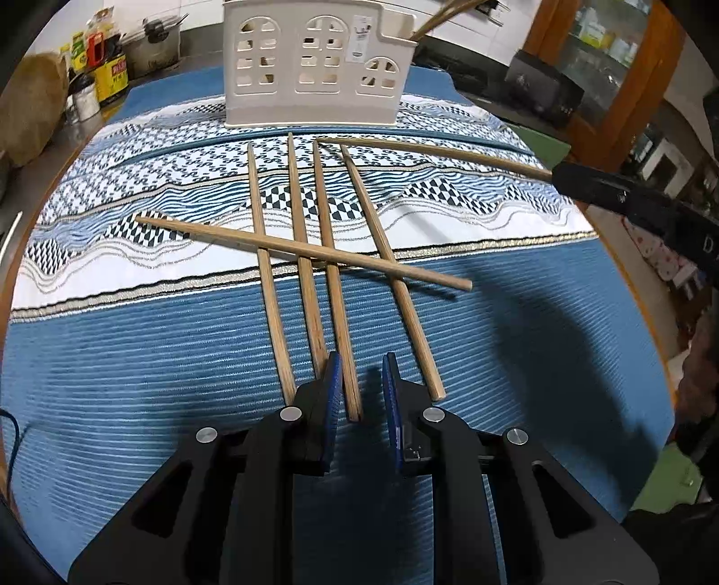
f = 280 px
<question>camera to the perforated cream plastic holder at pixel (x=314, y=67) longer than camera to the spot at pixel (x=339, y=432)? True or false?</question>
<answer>true</answer>
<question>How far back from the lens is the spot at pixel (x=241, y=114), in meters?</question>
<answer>Roughly 0.222 m from the viewpoint.</answer>
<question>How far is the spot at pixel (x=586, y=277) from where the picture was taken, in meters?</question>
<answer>Estimated at 0.223 m.</answer>
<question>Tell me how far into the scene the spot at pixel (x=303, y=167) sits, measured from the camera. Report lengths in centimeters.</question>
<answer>21.6 cm or so.</answer>
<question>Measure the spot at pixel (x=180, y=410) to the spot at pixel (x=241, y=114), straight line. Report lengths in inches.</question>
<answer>Straight line: 10.6 in.</answer>
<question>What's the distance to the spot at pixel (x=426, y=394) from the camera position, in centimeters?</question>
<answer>It's about 9.2 cm away.</answer>
